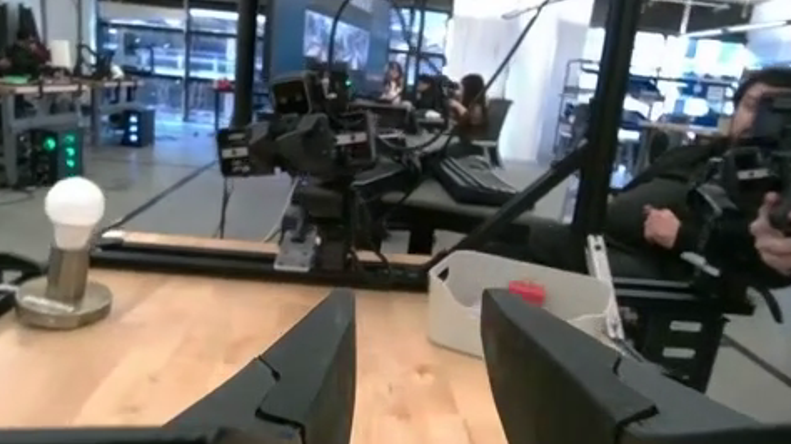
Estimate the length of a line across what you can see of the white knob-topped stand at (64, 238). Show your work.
True size ≈ 15.6 cm
Edges: (64, 181), (64, 327)
Size in pixels = 327 − 181 = 146 px
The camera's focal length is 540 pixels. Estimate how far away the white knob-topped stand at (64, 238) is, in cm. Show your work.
Distance from the camera = focal length × true size ÷ size in pixels = 540 × 15.6 ÷ 146 = 57.7 cm
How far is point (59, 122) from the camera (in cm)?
484.6
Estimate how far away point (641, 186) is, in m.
1.830
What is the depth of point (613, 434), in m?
0.059
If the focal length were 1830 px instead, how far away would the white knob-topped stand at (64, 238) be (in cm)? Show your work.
Distance from the camera = focal length × true size ÷ size in pixels = 1830 × 15.6 ÷ 146 = 195.5 cm
